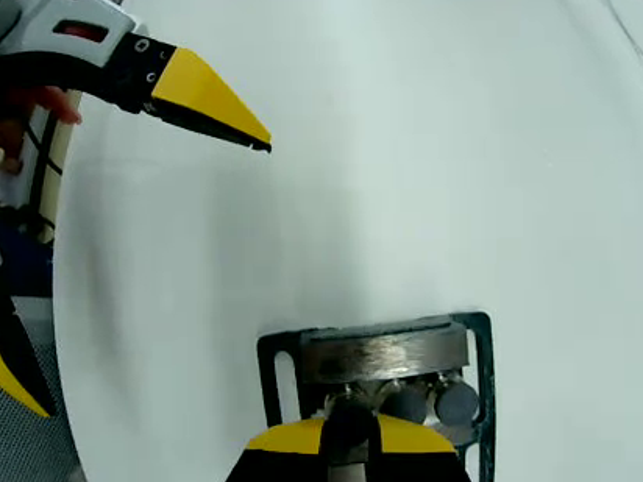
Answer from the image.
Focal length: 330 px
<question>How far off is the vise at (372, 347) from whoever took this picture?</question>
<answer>Looking through the camera, the vise at (372, 347) is about 140 mm away.</answer>
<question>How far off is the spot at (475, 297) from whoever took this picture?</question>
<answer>Looking through the camera, the spot at (475, 297) is about 182 mm away.</answer>
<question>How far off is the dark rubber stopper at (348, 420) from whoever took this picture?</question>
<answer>Looking through the camera, the dark rubber stopper at (348, 420) is about 112 mm away.</answer>
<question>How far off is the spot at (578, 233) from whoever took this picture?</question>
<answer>Looking through the camera, the spot at (578, 233) is about 185 mm away.</answer>
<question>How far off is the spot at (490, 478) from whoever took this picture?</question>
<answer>Looking through the camera, the spot at (490, 478) is about 149 mm away.</answer>
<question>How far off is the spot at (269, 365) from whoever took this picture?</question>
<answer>Looking through the camera, the spot at (269, 365) is about 178 mm away.</answer>
